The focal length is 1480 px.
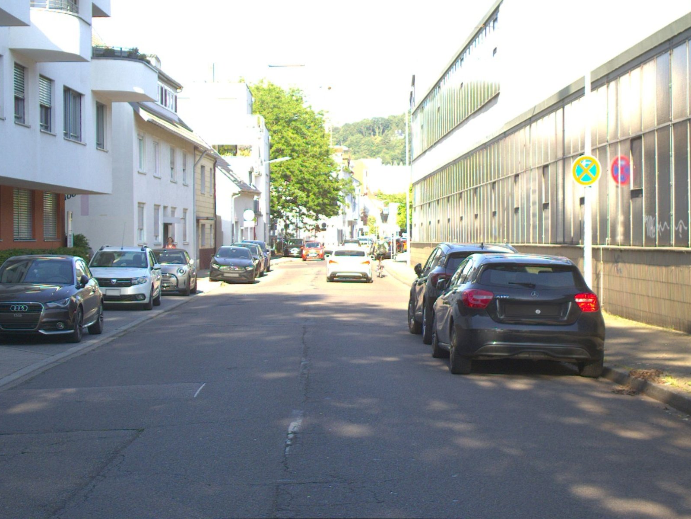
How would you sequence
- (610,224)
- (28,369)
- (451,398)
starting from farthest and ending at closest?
(610,224) > (28,369) > (451,398)

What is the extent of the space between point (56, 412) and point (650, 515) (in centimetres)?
674

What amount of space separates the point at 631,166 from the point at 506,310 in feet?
39.5

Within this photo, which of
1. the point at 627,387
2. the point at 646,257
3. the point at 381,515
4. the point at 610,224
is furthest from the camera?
the point at 610,224

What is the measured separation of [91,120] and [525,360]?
102 feet

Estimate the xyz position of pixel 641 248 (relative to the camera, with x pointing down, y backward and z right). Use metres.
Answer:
(-0.20, -26.12, 5.22)

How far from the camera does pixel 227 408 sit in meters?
13.7

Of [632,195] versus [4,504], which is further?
[632,195]

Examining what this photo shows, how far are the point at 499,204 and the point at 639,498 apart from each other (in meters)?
38.8

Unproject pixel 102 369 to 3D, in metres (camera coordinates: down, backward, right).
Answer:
(1.35, -18.25, -3.00)

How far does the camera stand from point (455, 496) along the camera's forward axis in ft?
29.7

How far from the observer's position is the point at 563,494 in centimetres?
916

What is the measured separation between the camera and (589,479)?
993cm

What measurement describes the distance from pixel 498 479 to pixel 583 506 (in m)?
1.12

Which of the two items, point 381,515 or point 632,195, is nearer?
point 381,515

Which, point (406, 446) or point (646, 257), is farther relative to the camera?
point (646, 257)

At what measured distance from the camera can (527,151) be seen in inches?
1612

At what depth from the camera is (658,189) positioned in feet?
82.0

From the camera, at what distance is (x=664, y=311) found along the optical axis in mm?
24007

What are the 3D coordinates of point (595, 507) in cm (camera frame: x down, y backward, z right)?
(147, -890, 150)

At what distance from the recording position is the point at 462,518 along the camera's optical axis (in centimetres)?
839

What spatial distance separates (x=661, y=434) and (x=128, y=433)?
443 centimetres

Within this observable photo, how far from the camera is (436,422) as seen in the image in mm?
12843
